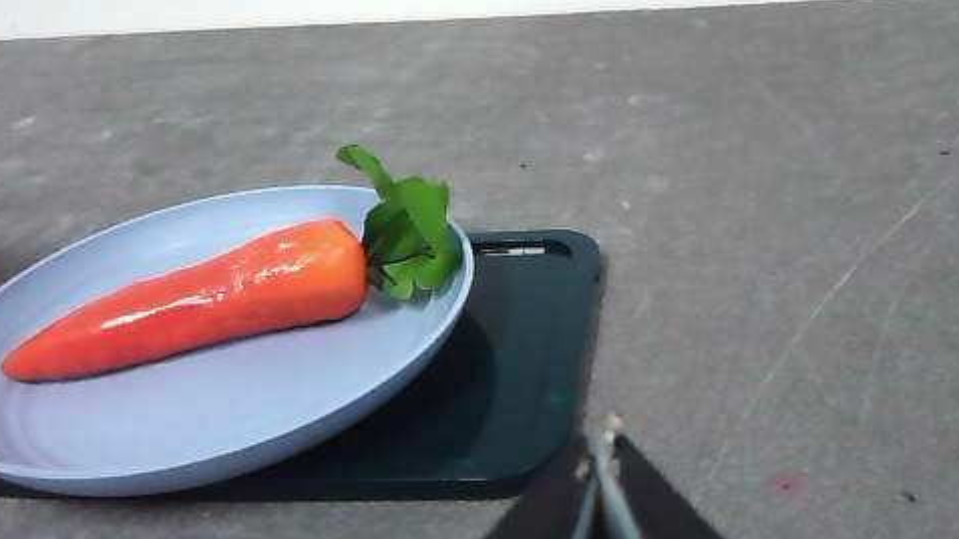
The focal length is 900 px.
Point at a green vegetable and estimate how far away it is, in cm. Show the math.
Location: (411, 250)
Edges: (365, 224), (447, 202)
Span in the image = √((447 - 365)² + (224 - 202)²) = 85 px
Actual span ≈ 3.4 cm
Distance = focal length × actual span / span in the image = 900 × 3.4 / 85 = 36.0 cm
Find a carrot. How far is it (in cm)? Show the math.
Location: (290, 276)
Edges: (32, 336), (367, 259)
Span in the image = √((367 - 32)² + (336 - 259)²) = 344 px
Actual span ≈ 12.6 cm
Distance = focal length × actual span / span in the image = 900 × 12.6 / 344 = 33.0 cm
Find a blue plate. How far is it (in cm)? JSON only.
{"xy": [224, 411], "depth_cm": 33.0}
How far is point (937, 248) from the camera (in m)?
0.40
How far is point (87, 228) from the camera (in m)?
0.48
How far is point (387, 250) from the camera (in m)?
0.37
